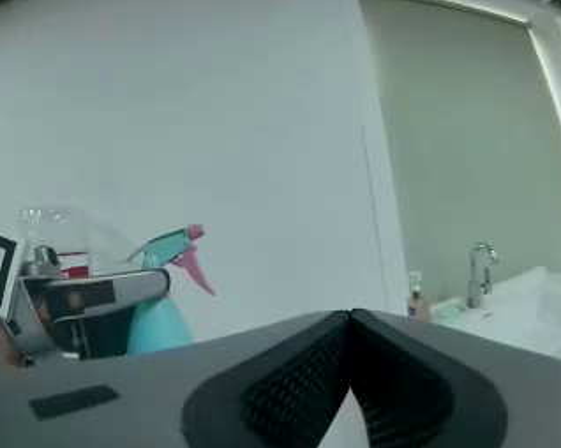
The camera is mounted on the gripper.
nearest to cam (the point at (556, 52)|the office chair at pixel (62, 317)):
No office chair in view.
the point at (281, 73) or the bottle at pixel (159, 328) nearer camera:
The bottle at pixel (159, 328).
